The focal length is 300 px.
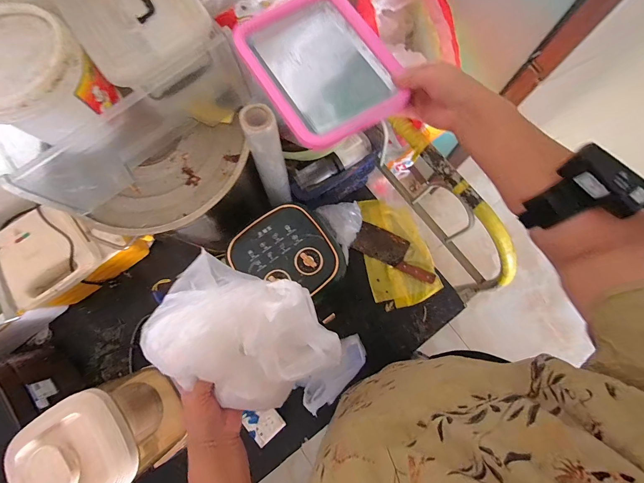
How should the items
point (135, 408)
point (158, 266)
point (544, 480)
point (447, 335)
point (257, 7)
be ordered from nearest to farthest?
point (544, 480) → point (257, 7) → point (135, 408) → point (158, 266) → point (447, 335)

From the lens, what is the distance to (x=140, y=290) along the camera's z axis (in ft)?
3.333

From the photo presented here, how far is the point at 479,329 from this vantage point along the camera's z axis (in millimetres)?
1459

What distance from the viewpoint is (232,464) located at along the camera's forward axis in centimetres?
35.2

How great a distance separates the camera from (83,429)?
539mm

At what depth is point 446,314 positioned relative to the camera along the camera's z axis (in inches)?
36.95

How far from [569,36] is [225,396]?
0.877m

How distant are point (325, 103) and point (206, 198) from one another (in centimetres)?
32.0

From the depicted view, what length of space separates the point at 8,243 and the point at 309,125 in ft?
3.041

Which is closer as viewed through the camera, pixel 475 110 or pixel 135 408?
pixel 475 110

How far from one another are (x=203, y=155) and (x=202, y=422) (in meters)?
0.472

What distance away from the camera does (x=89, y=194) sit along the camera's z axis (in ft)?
1.846

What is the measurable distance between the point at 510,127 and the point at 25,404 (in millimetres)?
1114

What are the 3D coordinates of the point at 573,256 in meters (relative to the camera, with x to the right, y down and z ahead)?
(0.266, 0.016, 0.312)

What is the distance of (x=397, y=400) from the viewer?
0.316 meters

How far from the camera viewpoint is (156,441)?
0.706 meters

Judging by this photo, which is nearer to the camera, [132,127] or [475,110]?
[475,110]

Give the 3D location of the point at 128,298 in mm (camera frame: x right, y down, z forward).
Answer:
(-639, 189, 996)

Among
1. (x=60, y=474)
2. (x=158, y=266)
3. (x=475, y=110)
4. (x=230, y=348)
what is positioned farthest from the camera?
(x=158, y=266)

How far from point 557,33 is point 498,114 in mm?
483

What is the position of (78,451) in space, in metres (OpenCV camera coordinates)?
(-0.428, 0.369, 0.535)

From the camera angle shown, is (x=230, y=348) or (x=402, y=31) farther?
(x=402, y=31)

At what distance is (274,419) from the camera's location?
80.5 cm
